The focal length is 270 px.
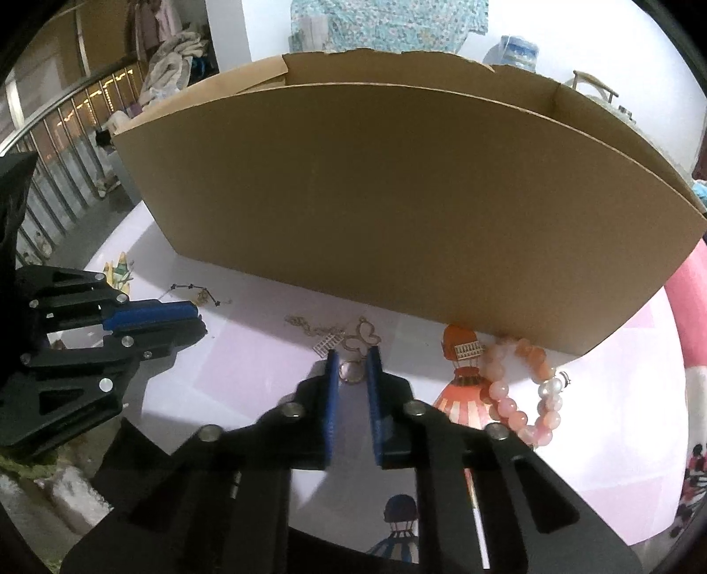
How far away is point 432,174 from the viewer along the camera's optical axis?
71mm

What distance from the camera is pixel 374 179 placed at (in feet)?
0.263

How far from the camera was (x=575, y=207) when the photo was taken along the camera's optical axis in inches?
2.27

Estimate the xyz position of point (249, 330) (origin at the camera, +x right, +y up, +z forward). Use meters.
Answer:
(-0.057, -0.022, 0.146)

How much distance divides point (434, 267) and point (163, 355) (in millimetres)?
143

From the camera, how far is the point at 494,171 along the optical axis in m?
0.062

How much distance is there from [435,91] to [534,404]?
14.2 centimetres

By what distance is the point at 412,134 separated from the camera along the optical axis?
62 millimetres

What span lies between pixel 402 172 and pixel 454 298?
6.6cm

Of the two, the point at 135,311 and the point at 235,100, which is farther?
the point at 135,311

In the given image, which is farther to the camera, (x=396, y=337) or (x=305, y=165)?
(x=396, y=337)

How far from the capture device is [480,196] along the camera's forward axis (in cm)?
7.1

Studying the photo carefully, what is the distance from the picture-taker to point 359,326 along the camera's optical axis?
0.470 ft

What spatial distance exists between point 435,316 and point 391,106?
105mm

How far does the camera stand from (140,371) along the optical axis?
13.1 cm

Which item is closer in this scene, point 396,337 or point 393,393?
point 393,393

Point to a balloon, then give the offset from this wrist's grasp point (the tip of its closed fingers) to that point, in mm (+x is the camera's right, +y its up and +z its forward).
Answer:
(461, 375), offset (54, -5, -7)

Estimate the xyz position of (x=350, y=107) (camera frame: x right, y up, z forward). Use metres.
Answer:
(0.000, 0.049, 0.061)

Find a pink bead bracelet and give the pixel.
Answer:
(526, 388)
